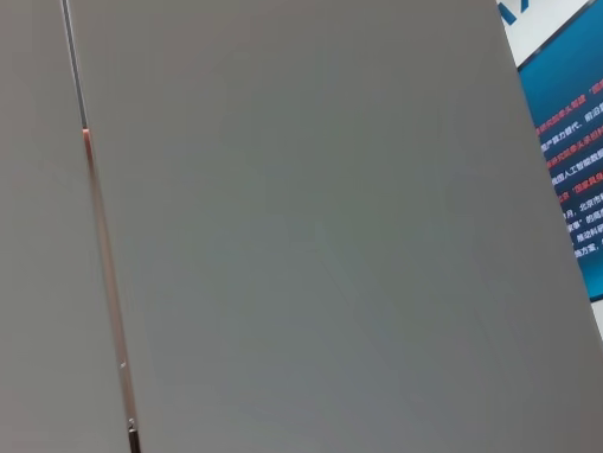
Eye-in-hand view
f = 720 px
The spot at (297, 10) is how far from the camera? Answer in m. 0.551
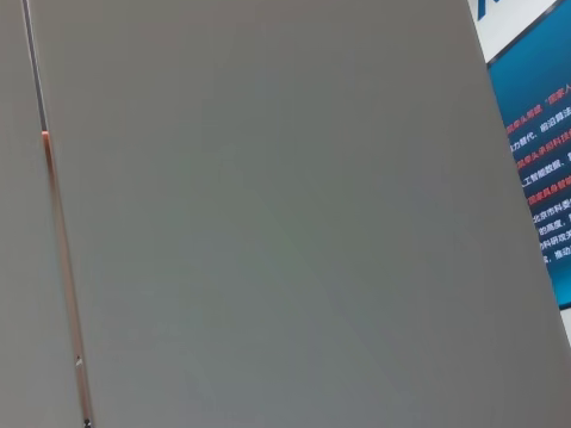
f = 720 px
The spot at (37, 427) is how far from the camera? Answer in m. 0.399
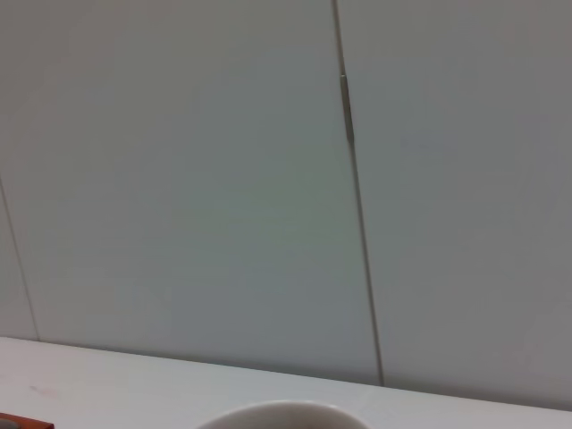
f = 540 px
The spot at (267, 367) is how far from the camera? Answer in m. 0.601
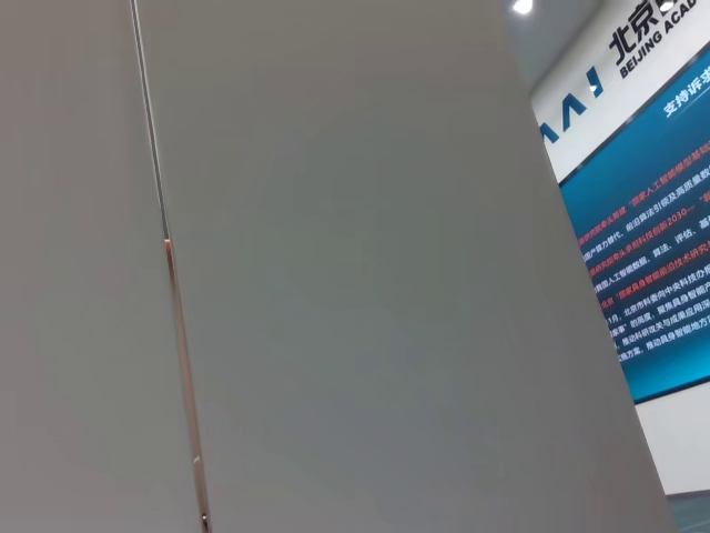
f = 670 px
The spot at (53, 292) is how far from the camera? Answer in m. 0.436
